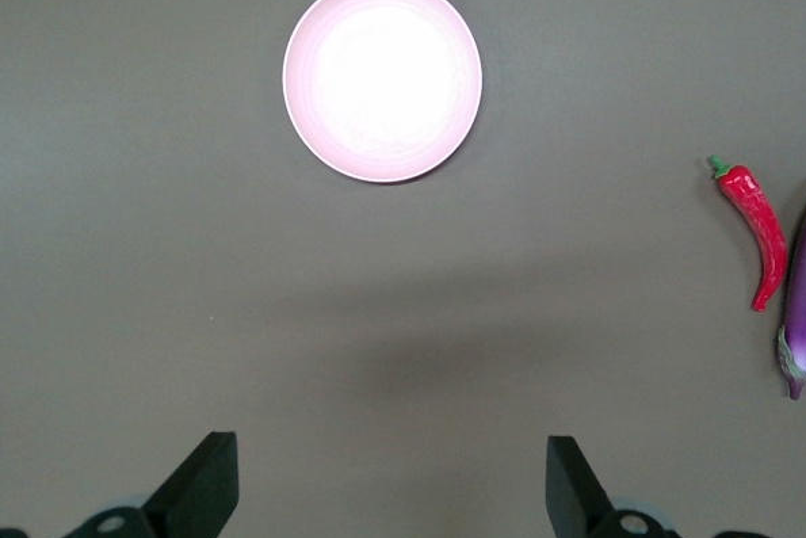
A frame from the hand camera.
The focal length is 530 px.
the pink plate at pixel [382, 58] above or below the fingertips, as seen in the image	Above.
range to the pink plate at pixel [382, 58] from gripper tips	44 centimetres.
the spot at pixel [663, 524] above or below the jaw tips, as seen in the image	Below.
